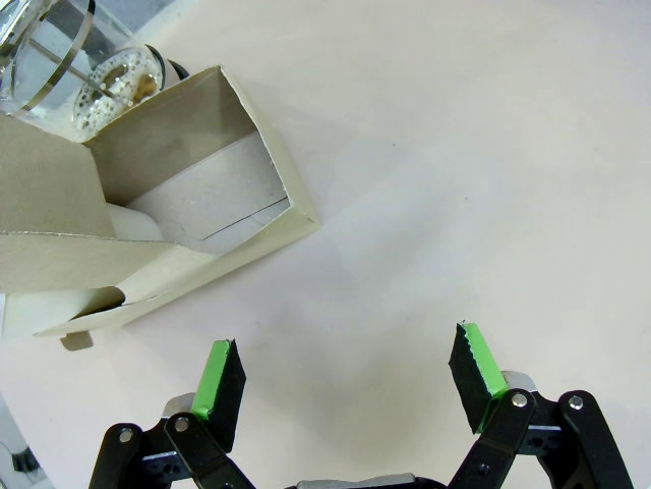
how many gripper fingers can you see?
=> There are two gripper fingers.
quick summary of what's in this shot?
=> A black gripper with green-padded fingers is over a pale surface, with an open cardboard box and a clear container with a metal band at the upper left.
How far back from the lens is the spot at pixel (293,22)? No need to be exact.
=> 10 inches.
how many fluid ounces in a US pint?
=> A US pint is 16 US fluid ounces.
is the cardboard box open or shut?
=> It's open.
